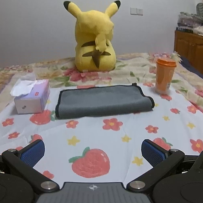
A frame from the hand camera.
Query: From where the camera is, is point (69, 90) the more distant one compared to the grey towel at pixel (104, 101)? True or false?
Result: True.
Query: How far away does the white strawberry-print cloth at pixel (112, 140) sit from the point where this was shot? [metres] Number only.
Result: 0.351
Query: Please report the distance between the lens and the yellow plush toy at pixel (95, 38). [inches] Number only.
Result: 30.0
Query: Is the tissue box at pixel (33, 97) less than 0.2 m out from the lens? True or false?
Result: False.
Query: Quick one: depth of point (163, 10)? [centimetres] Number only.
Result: 162.9
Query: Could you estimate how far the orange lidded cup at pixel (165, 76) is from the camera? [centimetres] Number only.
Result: 53.1
